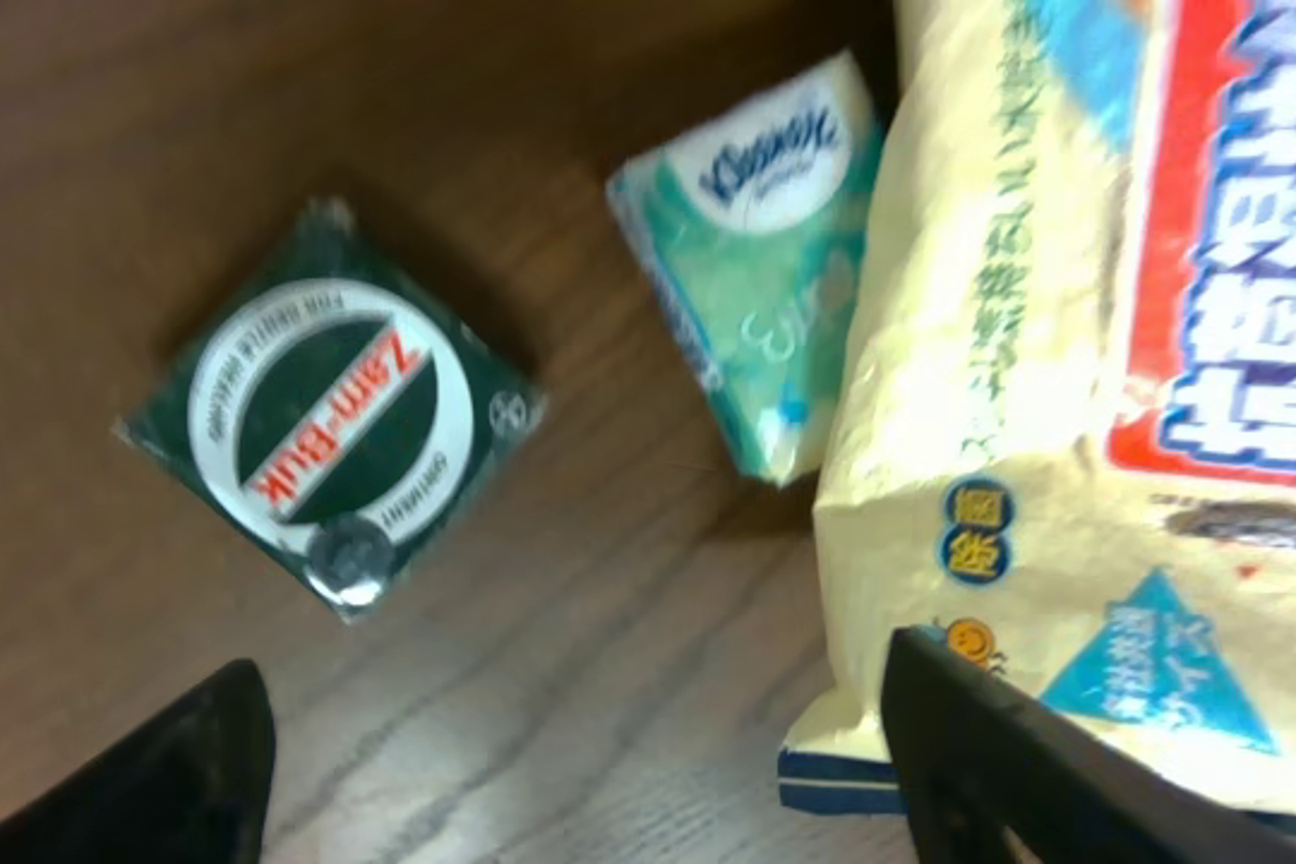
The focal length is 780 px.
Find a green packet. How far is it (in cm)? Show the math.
Pixel: (337, 416)
Edge pixels: (223, 312), (454, 510)
Size in pixels = sqrt((454 - 223)**2 + (510 - 312)**2) = 304 px
Actual size ~ 6.1 cm
Distance from the camera = focal length * actual size / size in pixels = 780 * 6.1 / 304 = 15.7 cm
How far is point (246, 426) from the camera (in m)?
0.15
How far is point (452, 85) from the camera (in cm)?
17.4
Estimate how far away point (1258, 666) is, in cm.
12.5
